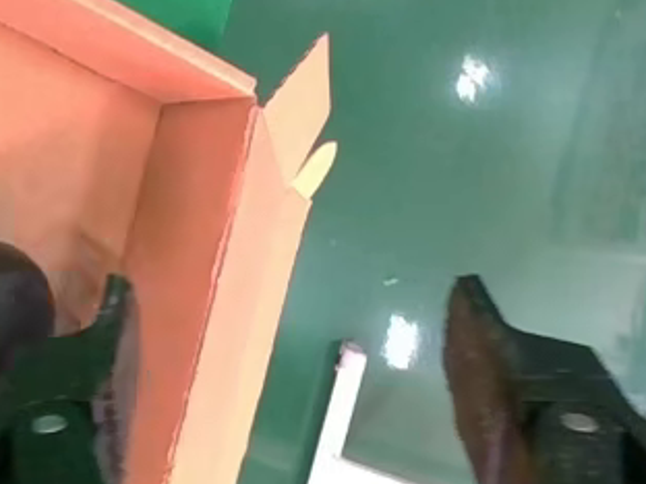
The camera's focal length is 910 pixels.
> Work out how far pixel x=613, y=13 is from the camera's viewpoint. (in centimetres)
~239.9 cm.
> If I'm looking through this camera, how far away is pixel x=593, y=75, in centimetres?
~235.0 cm.
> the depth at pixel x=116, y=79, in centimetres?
~33.6 cm.
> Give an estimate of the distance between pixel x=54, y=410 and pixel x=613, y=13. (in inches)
~97.8 in.
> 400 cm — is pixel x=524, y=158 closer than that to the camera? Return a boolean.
True
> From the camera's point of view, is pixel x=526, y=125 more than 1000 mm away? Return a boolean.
True
